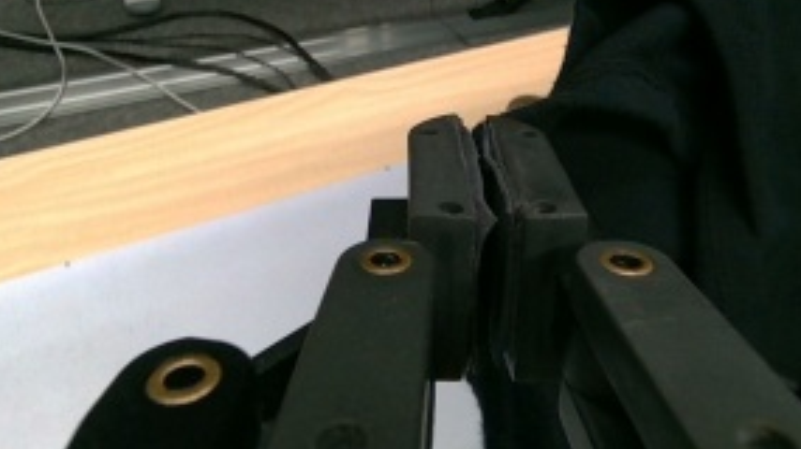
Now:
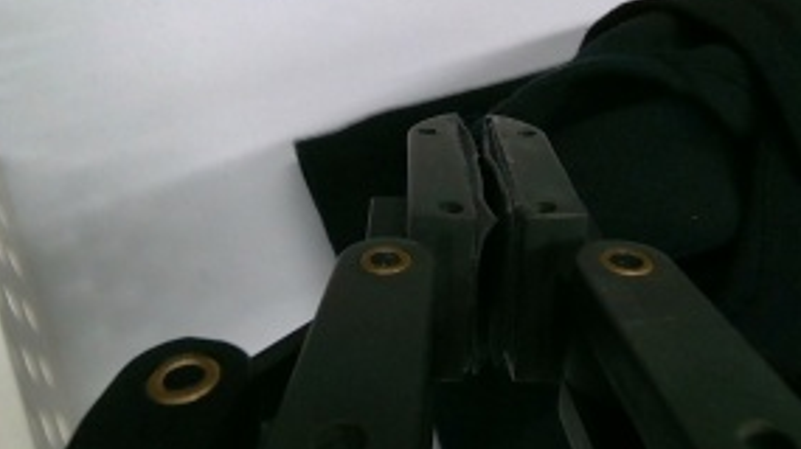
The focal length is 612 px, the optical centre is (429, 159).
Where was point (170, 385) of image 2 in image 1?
on the gripper
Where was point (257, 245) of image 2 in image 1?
out of view
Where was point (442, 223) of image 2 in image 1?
on the gripper
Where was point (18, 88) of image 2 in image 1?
out of view
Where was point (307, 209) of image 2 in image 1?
out of view
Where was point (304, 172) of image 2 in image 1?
out of view
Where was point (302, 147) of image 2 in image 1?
out of view
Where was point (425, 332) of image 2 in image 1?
on the gripper
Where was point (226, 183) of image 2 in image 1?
out of view
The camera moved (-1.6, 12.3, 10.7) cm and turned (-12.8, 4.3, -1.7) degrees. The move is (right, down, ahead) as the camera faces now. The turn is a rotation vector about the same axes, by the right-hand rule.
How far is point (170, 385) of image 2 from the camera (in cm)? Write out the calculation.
Same point in image 1: it moves with the camera, so can't triangulate
Estimated depth ~ 6.0 cm
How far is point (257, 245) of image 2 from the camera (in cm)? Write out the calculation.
Same point in image 1: out of view, so can't triangulate
Estimated depth ~ 19.7 cm
